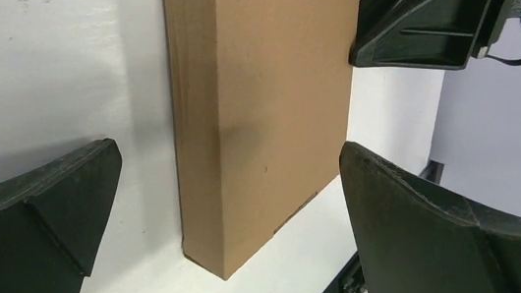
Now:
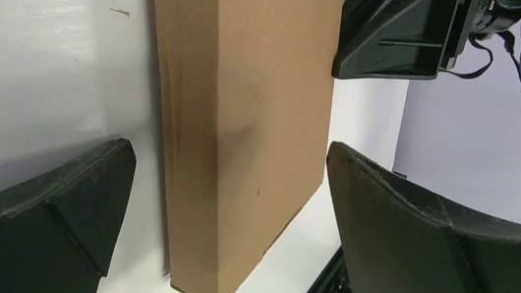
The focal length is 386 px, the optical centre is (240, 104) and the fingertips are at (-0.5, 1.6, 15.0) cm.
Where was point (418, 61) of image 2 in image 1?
[446, 50]
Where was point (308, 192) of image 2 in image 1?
[325, 177]
